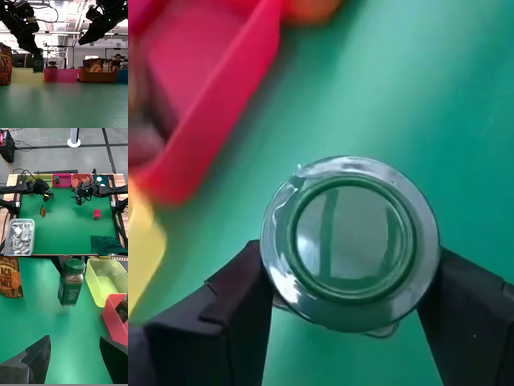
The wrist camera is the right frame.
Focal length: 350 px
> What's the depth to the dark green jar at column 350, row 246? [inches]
3.3 inches
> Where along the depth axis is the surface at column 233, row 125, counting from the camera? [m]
0.262 meters
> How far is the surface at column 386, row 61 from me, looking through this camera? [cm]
29.5 centimeters
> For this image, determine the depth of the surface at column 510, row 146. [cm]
26.8 centimeters
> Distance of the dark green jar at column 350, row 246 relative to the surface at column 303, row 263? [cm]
1.2 centimeters
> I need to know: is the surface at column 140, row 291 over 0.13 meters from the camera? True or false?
True
